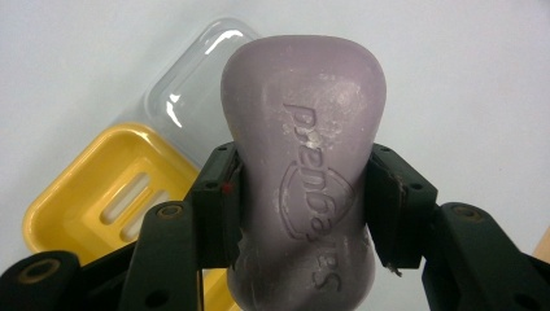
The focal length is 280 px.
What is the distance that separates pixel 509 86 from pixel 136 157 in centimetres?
28.8

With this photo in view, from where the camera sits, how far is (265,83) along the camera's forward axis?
0.229 feet

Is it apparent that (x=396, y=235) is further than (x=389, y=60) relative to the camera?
No

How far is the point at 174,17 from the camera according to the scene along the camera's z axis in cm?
20.4

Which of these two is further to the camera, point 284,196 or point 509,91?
point 509,91

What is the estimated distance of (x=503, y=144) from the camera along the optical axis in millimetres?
220

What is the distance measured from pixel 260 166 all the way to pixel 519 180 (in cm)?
24.7

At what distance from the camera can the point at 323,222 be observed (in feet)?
0.240

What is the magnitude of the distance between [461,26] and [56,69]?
0.306m

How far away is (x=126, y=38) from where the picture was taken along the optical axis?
0.200 metres

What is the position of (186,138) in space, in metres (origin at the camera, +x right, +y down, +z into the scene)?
(-0.062, -0.012, 0.200)

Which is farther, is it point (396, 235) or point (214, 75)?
point (214, 75)

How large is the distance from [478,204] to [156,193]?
0.789ft

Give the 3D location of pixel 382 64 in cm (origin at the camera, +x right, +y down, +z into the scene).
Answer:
(8.3, -7.0, 21.5)

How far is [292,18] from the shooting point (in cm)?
21.2

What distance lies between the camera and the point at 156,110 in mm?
199

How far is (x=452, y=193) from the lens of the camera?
0.215m

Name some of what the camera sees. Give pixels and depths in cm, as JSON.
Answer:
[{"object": "yellow soap dish", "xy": [103, 195], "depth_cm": 18.4}, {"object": "smooth purple soap bar", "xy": [302, 175], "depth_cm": 7.2}]
